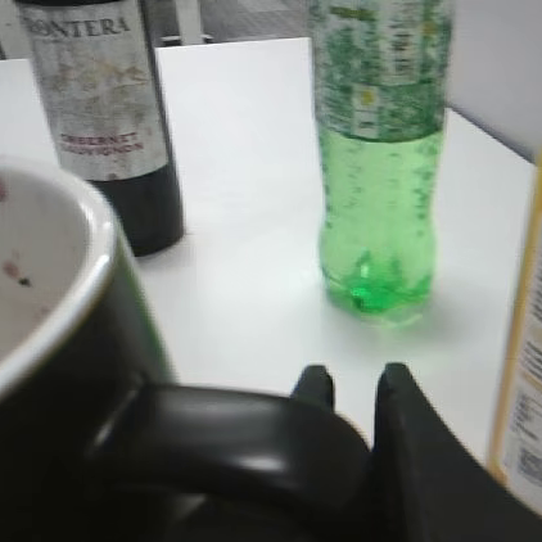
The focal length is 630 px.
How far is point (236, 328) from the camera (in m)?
0.308
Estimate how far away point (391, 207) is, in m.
0.285
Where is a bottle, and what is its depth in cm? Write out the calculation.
Position in the image: (94, 61)
Edges: (51, 134), (163, 108)
Apparent size = sqrt((163 - 51)^2 + (134 - 108)^2) = 115 px
Actual size ≈ 5.5 cm
Distance = focal length * actual size / apparent size = 630 * 5.5 / 115 = 30.1 cm
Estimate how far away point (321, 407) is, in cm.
8.3
